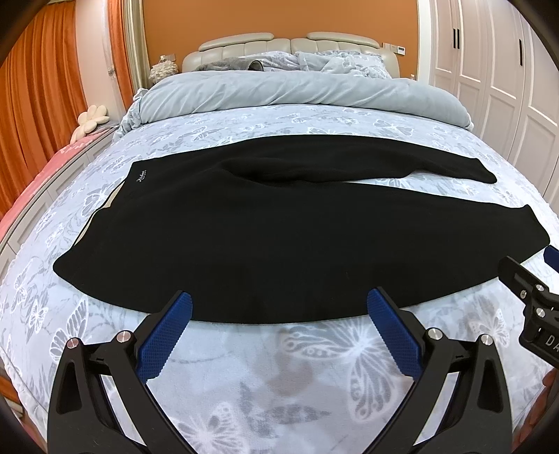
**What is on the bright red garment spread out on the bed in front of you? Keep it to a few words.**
The garment is black, not red.

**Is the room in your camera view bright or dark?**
Bright and evenly lit.

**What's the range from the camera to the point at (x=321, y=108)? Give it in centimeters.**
71.7

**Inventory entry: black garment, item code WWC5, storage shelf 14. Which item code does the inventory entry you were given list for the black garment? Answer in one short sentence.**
The item code listed is WWC5.

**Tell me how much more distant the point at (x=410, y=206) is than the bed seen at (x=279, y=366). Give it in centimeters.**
11.4

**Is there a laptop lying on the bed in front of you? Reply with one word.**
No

